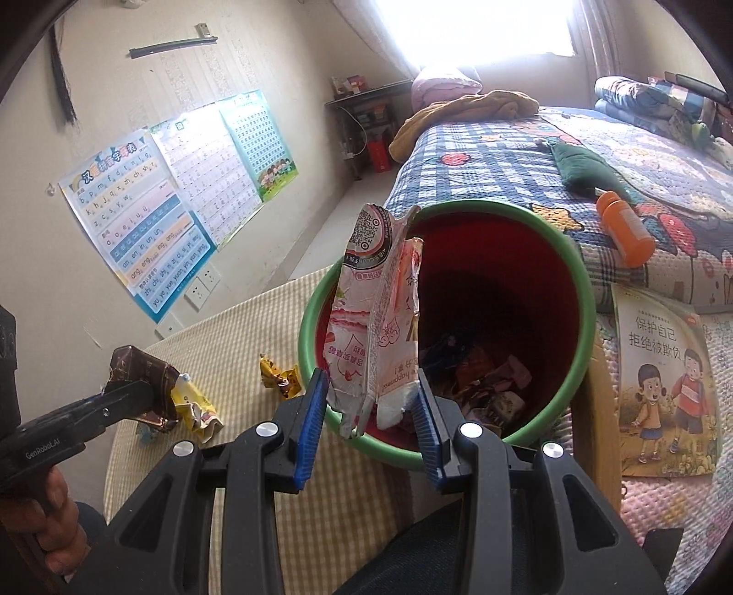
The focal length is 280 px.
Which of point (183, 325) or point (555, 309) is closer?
point (555, 309)

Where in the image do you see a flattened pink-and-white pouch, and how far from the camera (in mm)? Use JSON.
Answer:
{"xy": [374, 320], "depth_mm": 114}

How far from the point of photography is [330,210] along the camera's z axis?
6.031 ft

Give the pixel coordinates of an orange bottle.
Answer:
[623,228]

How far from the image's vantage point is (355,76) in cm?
185.4

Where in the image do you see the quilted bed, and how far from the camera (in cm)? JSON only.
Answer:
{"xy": [504, 151], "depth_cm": 59.3}

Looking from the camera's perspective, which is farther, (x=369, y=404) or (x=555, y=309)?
(x=555, y=309)

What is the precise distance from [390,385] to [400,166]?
7.946ft

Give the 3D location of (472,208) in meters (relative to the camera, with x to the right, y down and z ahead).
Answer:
(0.104, -0.098, 0.251)

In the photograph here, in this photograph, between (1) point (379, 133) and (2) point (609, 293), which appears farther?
(1) point (379, 133)

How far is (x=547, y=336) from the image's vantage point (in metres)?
0.261

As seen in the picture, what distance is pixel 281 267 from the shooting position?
1369 millimetres

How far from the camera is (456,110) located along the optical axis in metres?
1.002

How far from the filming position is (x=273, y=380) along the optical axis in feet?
1.021

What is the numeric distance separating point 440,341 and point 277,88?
1.743 metres

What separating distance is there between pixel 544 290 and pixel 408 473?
218 millimetres

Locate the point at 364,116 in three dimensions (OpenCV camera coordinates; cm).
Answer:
(-1.7, -164.7, 201.0)

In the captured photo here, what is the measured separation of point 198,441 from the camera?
1.011ft

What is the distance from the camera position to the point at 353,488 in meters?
0.223

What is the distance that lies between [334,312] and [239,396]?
0.991 ft
